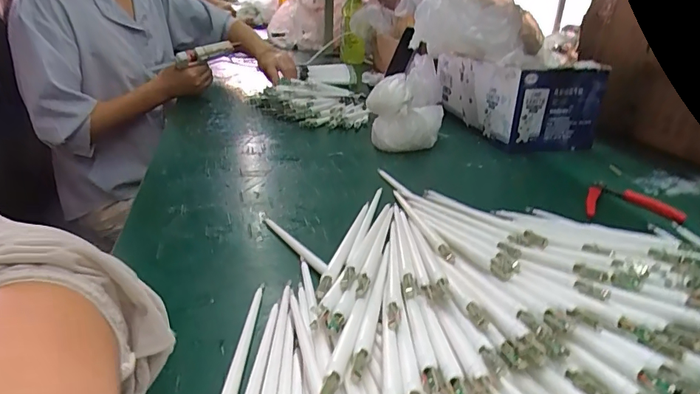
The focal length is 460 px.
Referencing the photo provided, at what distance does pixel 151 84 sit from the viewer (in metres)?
0.938

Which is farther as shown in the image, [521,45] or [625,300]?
[521,45]

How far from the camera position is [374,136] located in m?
0.736

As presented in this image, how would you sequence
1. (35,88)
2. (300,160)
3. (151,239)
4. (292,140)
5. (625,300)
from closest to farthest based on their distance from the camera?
(625,300) < (151,239) < (300,160) < (292,140) < (35,88)

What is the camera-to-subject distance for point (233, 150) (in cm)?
68.8

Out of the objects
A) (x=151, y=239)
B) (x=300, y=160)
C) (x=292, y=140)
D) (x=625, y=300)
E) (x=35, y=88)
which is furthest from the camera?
(x=35, y=88)

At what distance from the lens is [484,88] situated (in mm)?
765

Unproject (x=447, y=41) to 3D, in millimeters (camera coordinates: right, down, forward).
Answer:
(175, -279, 828)

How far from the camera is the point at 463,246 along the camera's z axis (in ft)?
1.290

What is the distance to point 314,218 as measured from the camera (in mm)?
501

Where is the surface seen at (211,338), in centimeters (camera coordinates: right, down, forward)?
(-9.9, 10.1, 33.1)

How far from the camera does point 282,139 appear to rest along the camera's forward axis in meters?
0.771

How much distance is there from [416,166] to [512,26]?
0.273 metres

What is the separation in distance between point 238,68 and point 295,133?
63.0 cm

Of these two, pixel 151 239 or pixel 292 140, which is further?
pixel 292 140

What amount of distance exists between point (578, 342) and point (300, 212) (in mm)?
316

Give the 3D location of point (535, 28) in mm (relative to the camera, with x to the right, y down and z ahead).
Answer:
(314, -285, 779)

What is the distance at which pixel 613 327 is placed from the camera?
26.9 centimetres

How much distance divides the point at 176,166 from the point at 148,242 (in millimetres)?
215

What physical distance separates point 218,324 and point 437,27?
2.174 ft

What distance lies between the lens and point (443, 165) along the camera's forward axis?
687 millimetres

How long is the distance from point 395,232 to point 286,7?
63.54 inches

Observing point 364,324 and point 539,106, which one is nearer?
point 364,324
